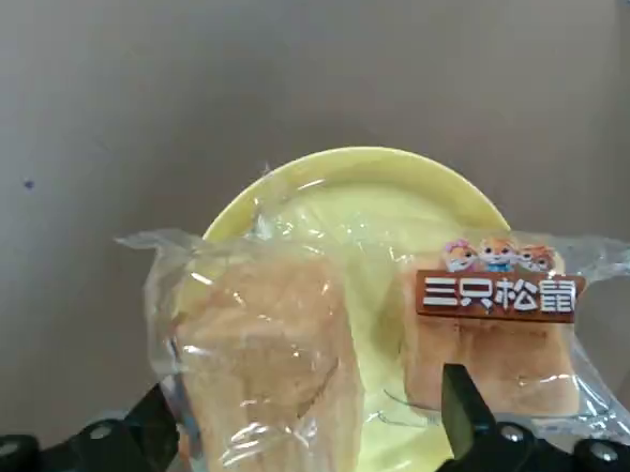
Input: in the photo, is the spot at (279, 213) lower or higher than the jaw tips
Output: Higher
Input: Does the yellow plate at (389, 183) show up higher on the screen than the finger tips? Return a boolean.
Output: True
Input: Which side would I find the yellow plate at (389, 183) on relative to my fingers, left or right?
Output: right
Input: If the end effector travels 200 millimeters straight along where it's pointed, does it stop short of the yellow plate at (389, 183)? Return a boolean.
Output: False
